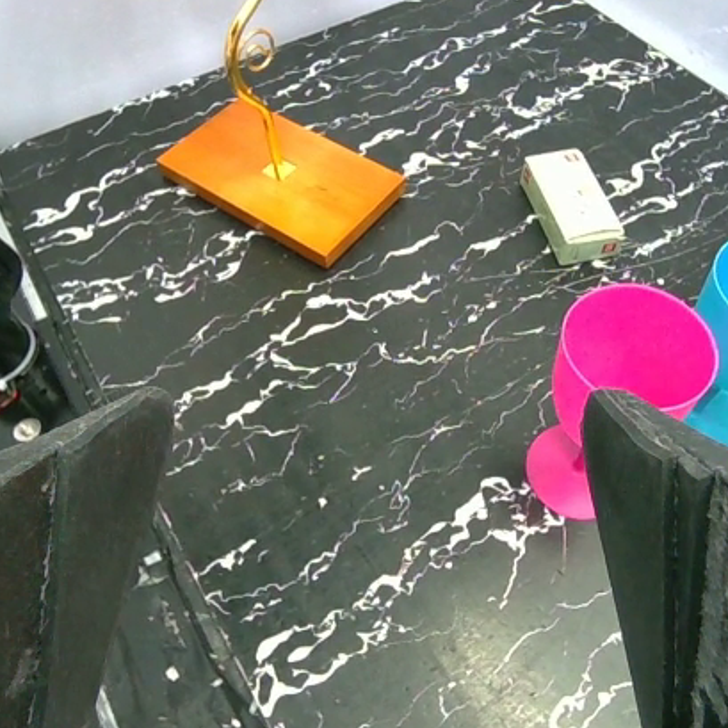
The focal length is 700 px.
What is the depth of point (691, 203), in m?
0.670
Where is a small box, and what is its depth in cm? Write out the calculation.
Pixel: (581, 225)
Opposite edges: (540, 220), (603, 191)
Size in the image = sqrt((603 - 540)^2 + (220 - 191)^2) = 69 px
Actual size ≈ 6.1 cm
Depth = focal length * actual size / size in the image = 700 * 6.1 / 69 = 61.9 cm
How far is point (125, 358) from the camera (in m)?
0.563
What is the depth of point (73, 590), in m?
0.102
